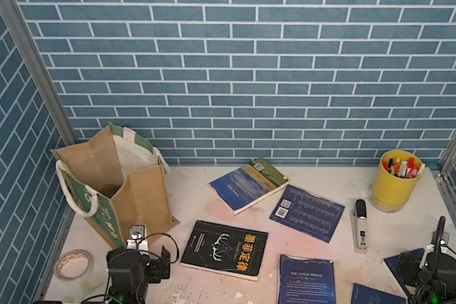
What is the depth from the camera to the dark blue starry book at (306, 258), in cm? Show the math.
True span ≈ 14.1 cm
Edge pixels: (280, 255), (333, 260)
Apparent span = √((333 − 280)² + (260 − 255)²) = 53 px
Focal length ≈ 380 px
Depth = focal length × true span ÷ apparent span = 380 × 14.1 ÷ 53 = 101.1 cm
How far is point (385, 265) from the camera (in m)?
0.994
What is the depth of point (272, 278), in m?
0.978
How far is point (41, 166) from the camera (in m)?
1.031
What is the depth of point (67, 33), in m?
0.941
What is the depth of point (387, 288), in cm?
96.6
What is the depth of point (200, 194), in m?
1.157
